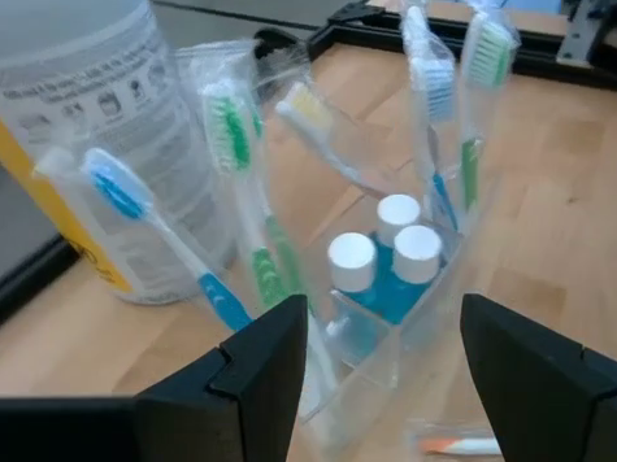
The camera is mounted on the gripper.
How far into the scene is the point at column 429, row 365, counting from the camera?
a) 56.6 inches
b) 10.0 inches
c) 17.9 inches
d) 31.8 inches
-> b) 10.0 inches
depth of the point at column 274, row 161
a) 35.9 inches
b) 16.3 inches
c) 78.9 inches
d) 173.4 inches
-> b) 16.3 inches
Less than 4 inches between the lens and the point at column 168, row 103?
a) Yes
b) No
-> b) No
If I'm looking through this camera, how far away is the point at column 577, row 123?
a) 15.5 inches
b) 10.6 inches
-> a) 15.5 inches
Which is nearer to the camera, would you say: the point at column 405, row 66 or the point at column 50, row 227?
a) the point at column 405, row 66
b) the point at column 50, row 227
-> a) the point at column 405, row 66
